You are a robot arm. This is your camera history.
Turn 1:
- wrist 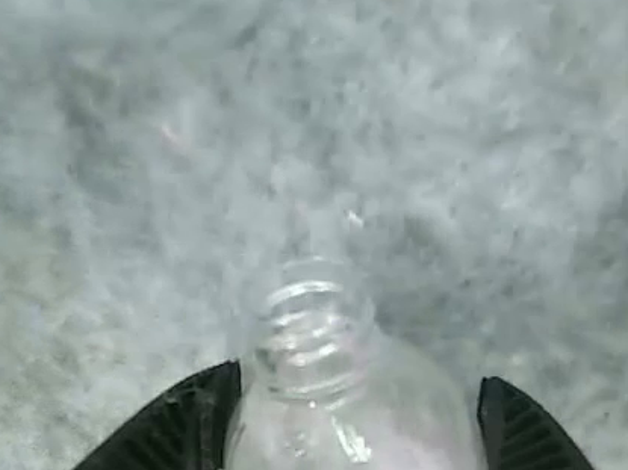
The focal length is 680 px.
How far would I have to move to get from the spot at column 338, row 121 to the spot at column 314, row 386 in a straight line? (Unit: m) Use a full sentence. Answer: In the real scene, the spot at column 338, row 121 and the spot at column 314, row 386 are separated by 0.046 m, point to point.
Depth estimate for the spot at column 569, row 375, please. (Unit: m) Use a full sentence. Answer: The distance from the camera to the spot at column 569, row 375 is 0.129 m.
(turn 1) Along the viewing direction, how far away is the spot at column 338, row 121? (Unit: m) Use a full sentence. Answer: The camera sees the spot at column 338, row 121 at a depth of 0.111 m.
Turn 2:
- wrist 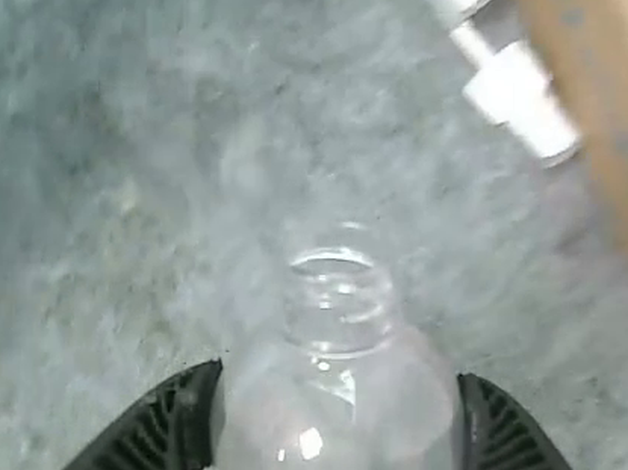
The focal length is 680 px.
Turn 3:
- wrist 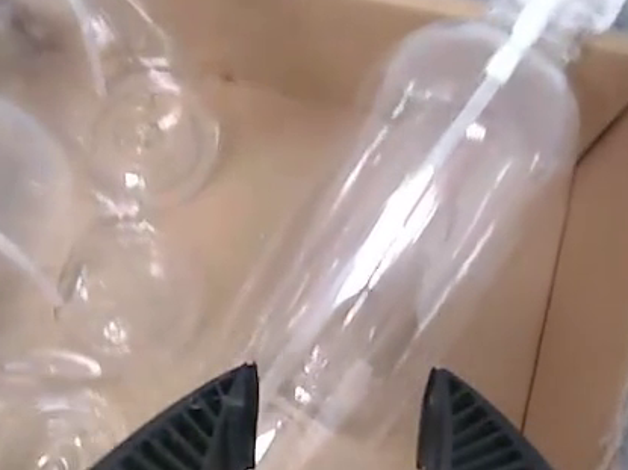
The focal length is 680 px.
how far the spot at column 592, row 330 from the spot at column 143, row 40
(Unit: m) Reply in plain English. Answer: Straight-line distance, the spot at column 592, row 330 to the spot at column 143, row 40: 0.133 m.
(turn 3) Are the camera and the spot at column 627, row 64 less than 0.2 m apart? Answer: yes
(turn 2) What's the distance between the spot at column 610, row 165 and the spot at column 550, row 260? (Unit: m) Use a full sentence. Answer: Taking depth into account, the spot at column 610, row 165 and the spot at column 550, row 260 are 0.040 m apart.
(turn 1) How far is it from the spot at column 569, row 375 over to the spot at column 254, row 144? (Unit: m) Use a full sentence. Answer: The estimated distance from the spot at column 254, row 144 to the spot at column 569, row 375 is 0.074 m.
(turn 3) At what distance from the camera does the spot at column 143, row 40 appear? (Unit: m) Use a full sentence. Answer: In camera coordinates, the spot at column 143, row 40 has a depth of 0.185 m.
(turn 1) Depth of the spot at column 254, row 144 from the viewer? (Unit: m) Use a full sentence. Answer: The depth of the spot at column 254, row 144 is 0.113 m.
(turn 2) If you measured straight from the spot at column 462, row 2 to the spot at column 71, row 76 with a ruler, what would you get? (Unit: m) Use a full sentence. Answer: The segment joining the spot at column 462, row 2 and the spot at column 71, row 76 has a length of 0.134 m.
